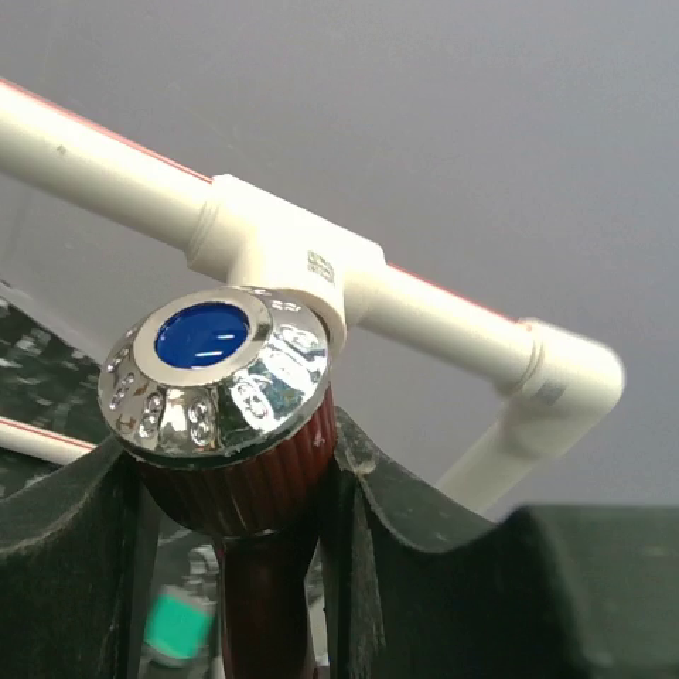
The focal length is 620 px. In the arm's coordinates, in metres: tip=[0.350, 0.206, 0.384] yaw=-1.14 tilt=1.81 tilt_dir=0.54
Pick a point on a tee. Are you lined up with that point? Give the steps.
Tee: pixel (283, 255)
Spot straight below the gripper: below the image
Gap right in the image ~ 0.004 m
Gap up in the image ~ 0.052 m
Image right, in the arm's axes = (cos(yaw), sin(yaw)) = (cos(-1.14), sin(-1.14)) = (0.418, -0.909)
Image up, in the arm's axes = (-sin(yaw), cos(yaw)) = (0.909, 0.418)
Move = gap right * image right + gap up * image up = 0.004 * (0.418, -0.909) + 0.052 * (0.909, 0.418) = (0.049, 0.018) m
Target = tip + move = (0.350, 0.206) + (0.049, 0.018) = (0.399, 0.224) m
Distance to move = sqrt(0.049**2 + 0.018**2) = 0.052 m
Lined up (within 0.02 m)? 0.052 >= 0.02, so no
